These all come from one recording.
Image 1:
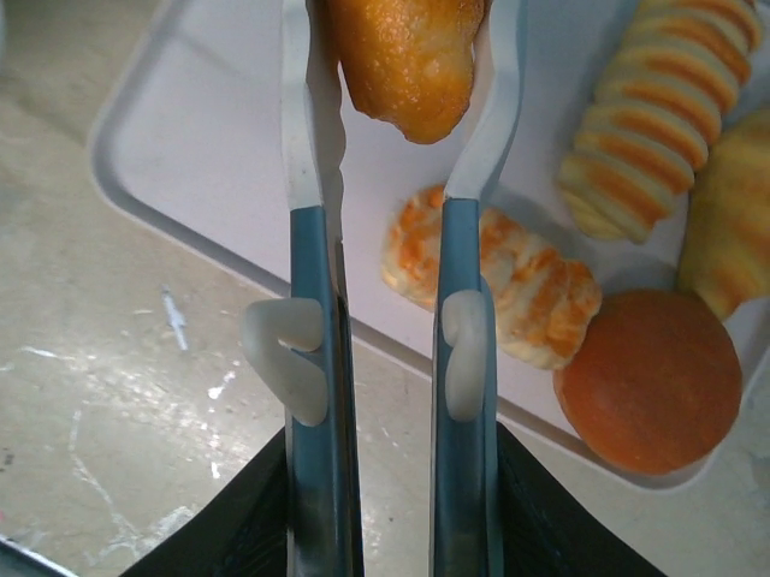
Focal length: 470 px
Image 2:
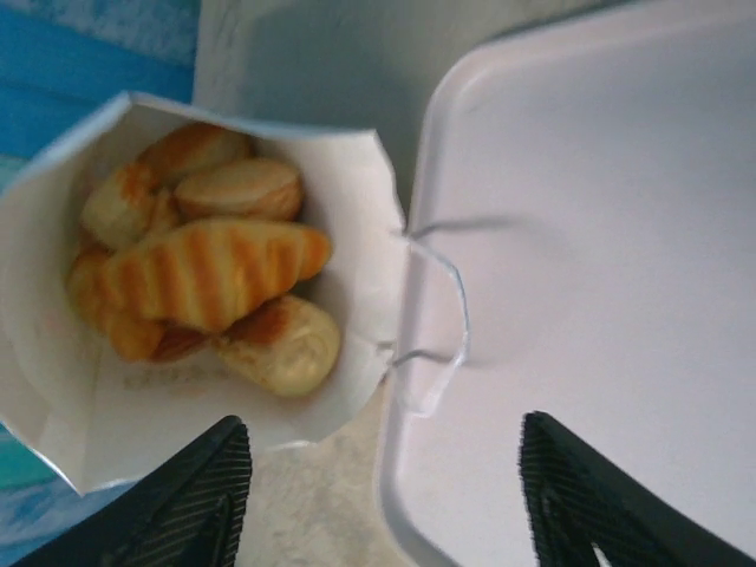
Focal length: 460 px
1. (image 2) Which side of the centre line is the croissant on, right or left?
left
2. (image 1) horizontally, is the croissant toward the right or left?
right
